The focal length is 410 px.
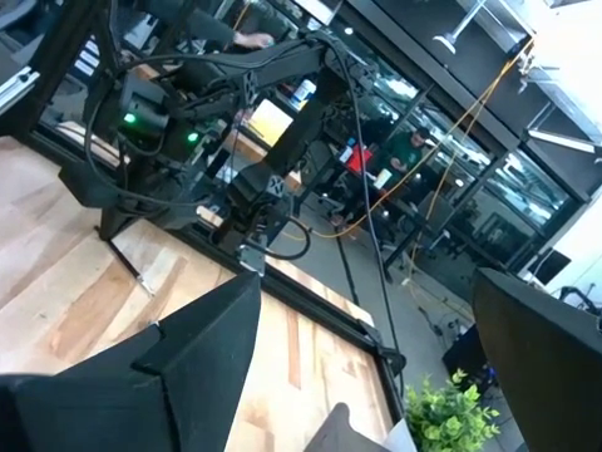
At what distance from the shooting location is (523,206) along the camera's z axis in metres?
4.184

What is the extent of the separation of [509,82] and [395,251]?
2.077m

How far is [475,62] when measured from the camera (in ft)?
12.615

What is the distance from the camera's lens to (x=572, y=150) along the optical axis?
158.34 inches

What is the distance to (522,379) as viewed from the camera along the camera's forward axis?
80mm

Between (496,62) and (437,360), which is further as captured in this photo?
(496,62)

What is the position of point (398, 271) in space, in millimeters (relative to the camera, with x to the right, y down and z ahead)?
(1070, 499, 4402)

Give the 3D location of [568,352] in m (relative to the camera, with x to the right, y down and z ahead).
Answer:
(0.045, 0.021, 0.065)

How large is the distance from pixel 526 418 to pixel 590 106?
4920 millimetres

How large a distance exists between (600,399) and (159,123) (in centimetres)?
49.0

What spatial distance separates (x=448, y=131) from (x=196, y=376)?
4329 millimetres

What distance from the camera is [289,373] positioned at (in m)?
0.592

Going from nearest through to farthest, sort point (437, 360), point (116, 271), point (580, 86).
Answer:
point (116, 271)
point (437, 360)
point (580, 86)

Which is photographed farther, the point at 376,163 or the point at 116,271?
the point at 376,163

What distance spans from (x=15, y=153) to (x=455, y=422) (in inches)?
27.32

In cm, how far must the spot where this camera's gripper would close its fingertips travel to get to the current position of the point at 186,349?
5.6

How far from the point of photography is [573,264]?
3.878 metres

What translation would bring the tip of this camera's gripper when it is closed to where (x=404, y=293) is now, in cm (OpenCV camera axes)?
(114.2, 73.1, 438.0)

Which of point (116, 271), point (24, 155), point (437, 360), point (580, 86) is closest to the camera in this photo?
point (116, 271)

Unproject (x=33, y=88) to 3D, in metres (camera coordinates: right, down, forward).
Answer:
(-0.383, -0.198, 0.616)

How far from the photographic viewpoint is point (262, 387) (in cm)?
53.2

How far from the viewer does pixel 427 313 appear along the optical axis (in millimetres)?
4395

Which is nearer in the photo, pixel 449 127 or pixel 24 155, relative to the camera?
pixel 24 155

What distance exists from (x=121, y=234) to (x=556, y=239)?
4.678 m

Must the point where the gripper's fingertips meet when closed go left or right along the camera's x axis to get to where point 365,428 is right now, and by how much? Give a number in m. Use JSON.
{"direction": "right", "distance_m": 0.076}

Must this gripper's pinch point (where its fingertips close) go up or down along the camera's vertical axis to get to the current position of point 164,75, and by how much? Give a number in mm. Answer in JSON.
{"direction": "up", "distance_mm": 202}

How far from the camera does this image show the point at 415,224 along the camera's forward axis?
4.253 meters
